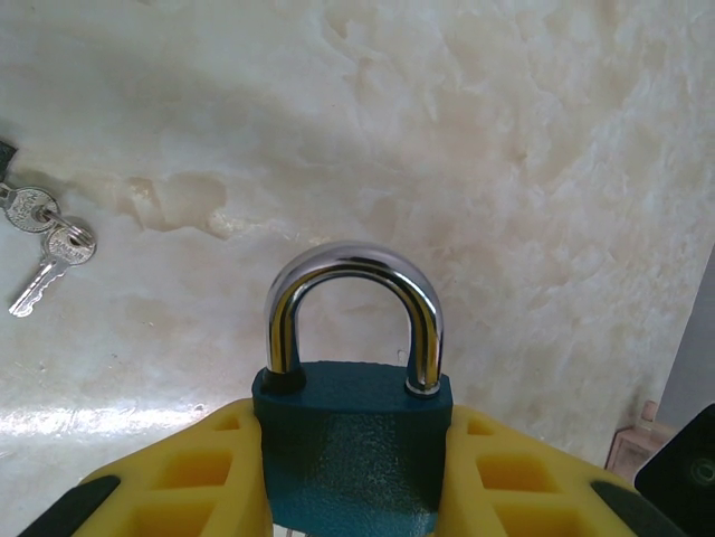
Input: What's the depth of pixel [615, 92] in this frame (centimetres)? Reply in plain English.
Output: Its depth is about 33.6 centimetres.
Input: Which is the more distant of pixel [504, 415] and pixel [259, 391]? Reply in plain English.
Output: It's pixel [504, 415].
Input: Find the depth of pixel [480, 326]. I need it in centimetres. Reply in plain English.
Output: I'd estimate 31.0 centimetres.
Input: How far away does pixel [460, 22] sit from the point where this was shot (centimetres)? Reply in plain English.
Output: It's 24.3 centimetres away.
